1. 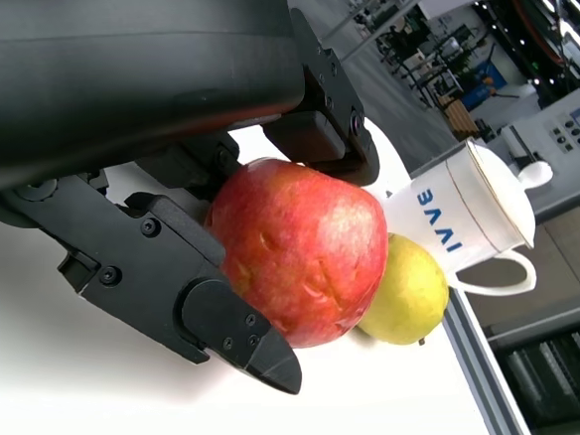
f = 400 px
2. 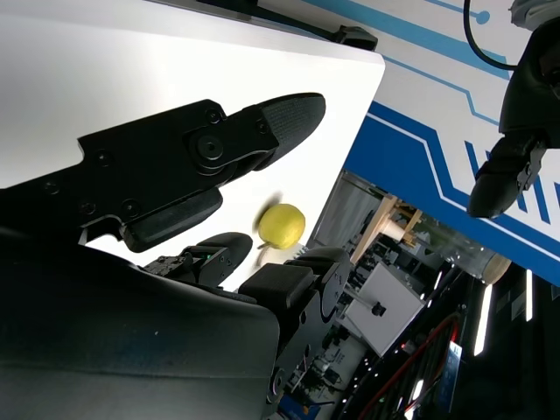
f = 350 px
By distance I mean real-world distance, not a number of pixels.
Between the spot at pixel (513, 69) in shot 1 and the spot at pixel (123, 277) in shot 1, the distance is 4.630 m.
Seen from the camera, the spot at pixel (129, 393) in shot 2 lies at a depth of 0.058 m.
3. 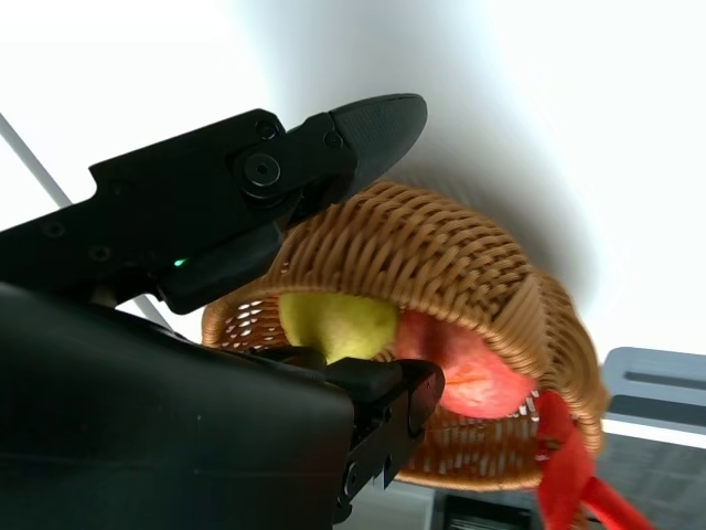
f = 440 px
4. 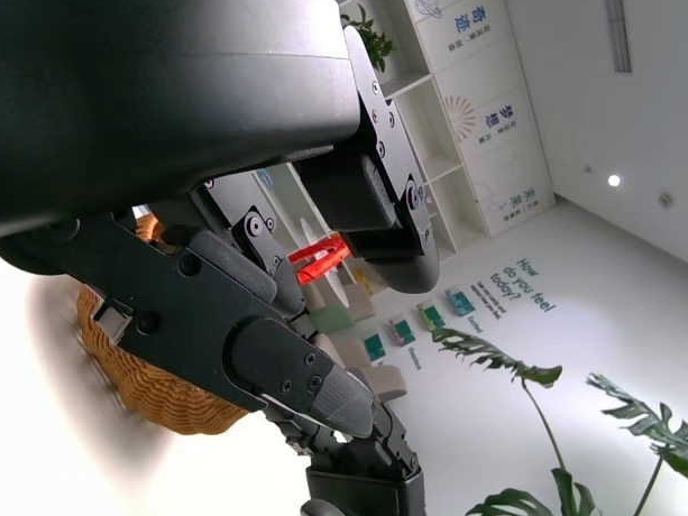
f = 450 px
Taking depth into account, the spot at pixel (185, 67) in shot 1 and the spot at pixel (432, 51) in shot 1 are 4.433 m apart.
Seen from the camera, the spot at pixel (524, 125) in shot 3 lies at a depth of 0.193 m.
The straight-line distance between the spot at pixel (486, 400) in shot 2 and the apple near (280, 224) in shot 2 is 3.839 m.
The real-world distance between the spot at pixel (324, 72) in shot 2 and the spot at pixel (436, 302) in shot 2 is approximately 5.173 m.
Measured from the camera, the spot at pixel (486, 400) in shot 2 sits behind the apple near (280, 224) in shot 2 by 2.763 m.
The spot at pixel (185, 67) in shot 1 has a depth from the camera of 0.066 m.
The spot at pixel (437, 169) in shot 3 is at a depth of 0.221 m.
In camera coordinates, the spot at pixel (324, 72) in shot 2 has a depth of 0.392 m.
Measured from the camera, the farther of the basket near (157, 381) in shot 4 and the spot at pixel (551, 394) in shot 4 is the spot at pixel (551, 394) in shot 4.
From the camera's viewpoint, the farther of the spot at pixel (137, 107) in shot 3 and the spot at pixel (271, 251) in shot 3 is the spot at pixel (137, 107) in shot 3.
